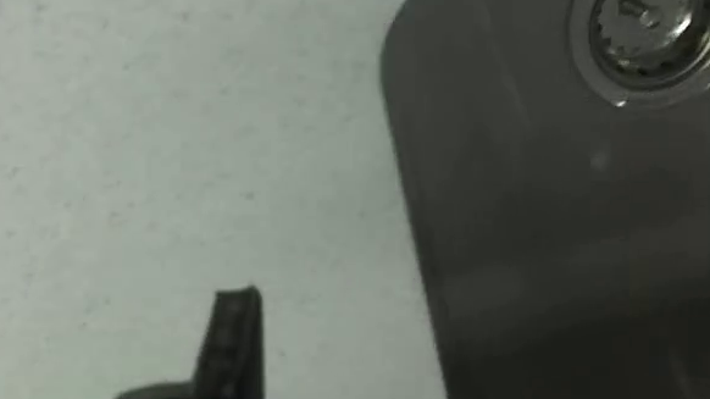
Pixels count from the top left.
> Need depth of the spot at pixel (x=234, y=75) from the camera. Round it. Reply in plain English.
The depth of the spot at pixel (x=234, y=75) is 36 cm.
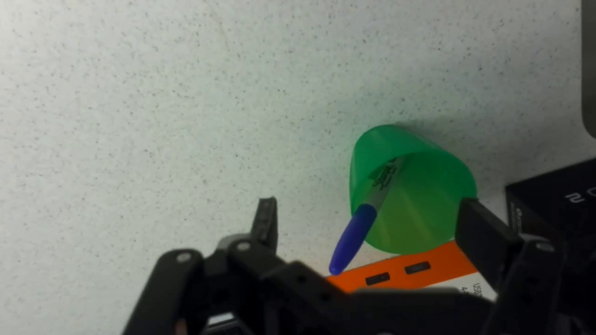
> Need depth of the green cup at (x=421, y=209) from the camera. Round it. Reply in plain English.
The depth of the green cup at (x=421, y=209) is 25 cm.
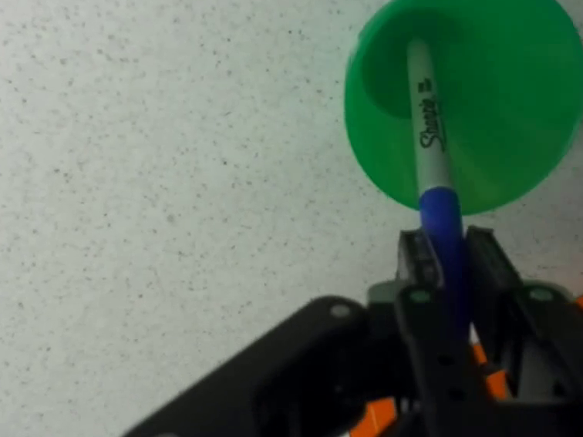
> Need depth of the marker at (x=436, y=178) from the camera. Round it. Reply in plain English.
The depth of the marker at (x=436, y=178) is 17 cm.
